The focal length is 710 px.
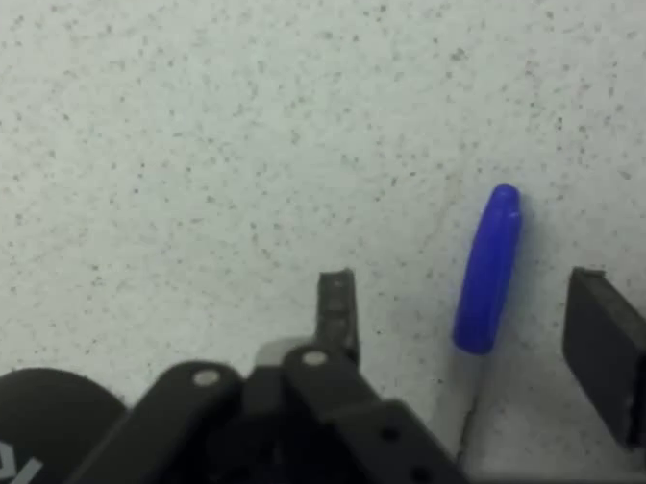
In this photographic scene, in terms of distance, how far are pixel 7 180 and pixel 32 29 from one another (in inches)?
2.00

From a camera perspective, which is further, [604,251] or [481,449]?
[481,449]

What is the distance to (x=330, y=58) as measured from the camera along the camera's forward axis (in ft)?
0.658

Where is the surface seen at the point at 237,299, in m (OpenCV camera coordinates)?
(-0.028, 0.019, 0.233)

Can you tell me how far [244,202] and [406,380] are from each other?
7.9cm

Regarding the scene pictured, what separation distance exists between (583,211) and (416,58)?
6.5 centimetres

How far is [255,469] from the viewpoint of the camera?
118 millimetres

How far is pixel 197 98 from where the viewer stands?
0.212m

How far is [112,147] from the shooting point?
0.222 metres

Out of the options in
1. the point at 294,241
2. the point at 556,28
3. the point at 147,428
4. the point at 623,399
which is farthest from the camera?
the point at 294,241

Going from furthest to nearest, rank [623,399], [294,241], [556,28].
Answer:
[294,241] > [556,28] > [623,399]

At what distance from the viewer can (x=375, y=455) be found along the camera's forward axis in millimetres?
92

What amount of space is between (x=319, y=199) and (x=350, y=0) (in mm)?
59

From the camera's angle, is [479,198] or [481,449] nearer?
[479,198]

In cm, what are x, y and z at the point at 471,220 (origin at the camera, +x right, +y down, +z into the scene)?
(4.4, -0.6, 21.0)

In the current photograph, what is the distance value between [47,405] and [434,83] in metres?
0.160

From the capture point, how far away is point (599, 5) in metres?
0.183

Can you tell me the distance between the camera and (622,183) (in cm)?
19.8

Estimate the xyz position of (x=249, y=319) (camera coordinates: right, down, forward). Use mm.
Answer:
(-24, 26, 235)

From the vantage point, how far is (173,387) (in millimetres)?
115

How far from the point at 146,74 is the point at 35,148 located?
0.154 feet

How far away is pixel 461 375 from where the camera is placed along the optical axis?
0.227 meters

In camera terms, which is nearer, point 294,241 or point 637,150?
point 637,150
